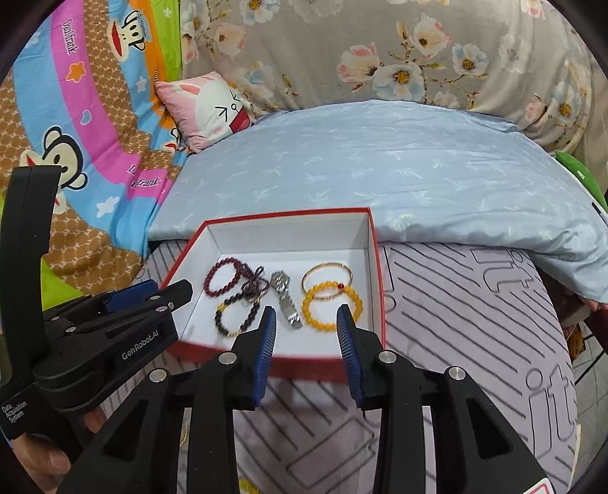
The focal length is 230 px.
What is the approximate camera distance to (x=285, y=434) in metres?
0.16

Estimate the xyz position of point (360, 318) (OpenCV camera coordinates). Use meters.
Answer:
(0.057, 0.065, 0.234)

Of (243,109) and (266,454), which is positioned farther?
(243,109)

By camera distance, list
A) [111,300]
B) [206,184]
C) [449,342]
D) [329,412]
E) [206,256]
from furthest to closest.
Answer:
[206,184] → [206,256] → [449,342] → [329,412] → [111,300]

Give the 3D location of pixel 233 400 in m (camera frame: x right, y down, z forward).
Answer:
(-0.023, 0.046, 0.062)

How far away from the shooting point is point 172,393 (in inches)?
2.33

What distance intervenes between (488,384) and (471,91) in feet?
3.50

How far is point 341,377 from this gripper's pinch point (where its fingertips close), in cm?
8.5

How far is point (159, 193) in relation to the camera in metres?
0.46

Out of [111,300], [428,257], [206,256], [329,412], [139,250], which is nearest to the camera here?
[111,300]

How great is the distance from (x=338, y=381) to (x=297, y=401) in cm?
4.1

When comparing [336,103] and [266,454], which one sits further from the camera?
[336,103]

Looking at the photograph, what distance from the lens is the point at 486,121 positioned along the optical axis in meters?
0.64

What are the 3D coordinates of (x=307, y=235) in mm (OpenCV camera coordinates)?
(2, -27, 305)

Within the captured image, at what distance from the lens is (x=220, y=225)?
0.31 metres

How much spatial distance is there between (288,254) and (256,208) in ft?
0.33

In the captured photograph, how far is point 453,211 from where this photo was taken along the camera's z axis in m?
0.28

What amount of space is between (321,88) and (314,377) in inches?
40.28

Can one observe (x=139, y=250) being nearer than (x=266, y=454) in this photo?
No

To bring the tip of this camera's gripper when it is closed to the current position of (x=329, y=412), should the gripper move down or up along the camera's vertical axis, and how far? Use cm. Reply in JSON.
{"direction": "down", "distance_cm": 9.9}

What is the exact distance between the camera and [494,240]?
0.25m

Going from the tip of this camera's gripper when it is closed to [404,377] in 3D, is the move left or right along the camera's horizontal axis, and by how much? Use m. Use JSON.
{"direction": "right", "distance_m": 0.031}

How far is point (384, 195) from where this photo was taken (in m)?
0.33

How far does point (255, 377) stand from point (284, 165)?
465mm

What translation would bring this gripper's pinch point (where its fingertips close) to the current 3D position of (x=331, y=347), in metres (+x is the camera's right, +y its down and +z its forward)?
(0.024, 0.053, 0.088)

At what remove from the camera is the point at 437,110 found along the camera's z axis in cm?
69.0

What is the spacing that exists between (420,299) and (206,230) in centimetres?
29.1
